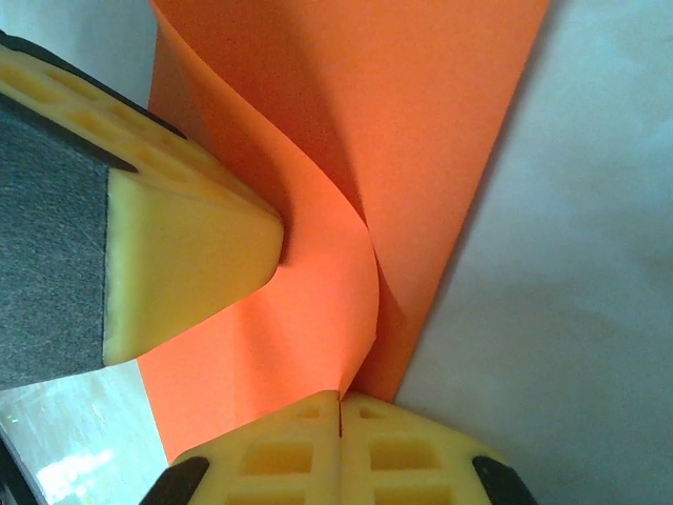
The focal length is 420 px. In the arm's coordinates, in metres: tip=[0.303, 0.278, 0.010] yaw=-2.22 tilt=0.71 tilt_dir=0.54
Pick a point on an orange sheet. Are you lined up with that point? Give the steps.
Orange sheet: pixel (355, 110)
Going straight down, the gripper lands at: (342, 411)
Gap right in the picture ≈ 0.005 m
Gap up in the picture ≈ 0.064 m
Picture right, in the arm's axes = (cos(yaw), sin(yaw)) = (cos(-2.22), sin(-2.22)) = (-0.605, -0.797)
Picture up, in the arm's axes = (-sin(yaw), cos(yaw)) = (0.797, -0.605)
Move = gap right × picture right + gap up × picture up = 0.005 × (-0.605, -0.797) + 0.064 × (0.797, -0.605) = (0.048, -0.043) m
Target = tip + move = (0.303, 0.278) + (0.048, -0.043) = (0.351, 0.235) m
Distance to move = √(0.048² + (-0.043)²) = 0.064 m
Lined up (within 0.02 m)? 0.064 ≥ 0.02, so no
